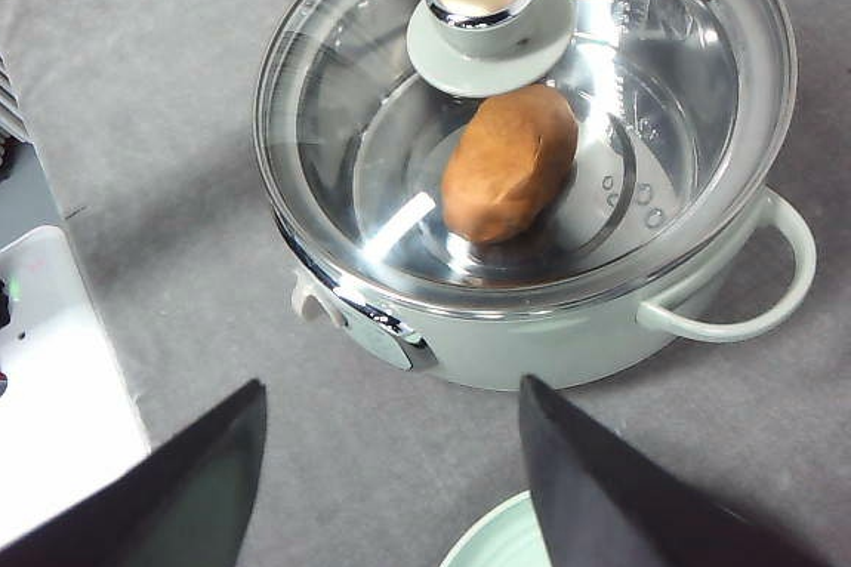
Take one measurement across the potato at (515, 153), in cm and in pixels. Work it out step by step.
Physical size: about 9.0 cm
Edges: (470, 240), (550, 88)
Apparent size = sqrt((550 - 470)^2 + (240 - 88)^2) = 172 px
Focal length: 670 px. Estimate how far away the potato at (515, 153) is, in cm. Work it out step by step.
Depth = focal length * physical size / apparent size = 670 * 9.0 / 172 = 35.1 cm
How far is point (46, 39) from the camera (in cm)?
60.8
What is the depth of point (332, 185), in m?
0.38
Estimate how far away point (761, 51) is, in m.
0.28
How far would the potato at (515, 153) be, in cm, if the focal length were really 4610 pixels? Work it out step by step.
Depth = focal length * physical size / apparent size = 4610 * 9.0 / 172 = 241.2 cm
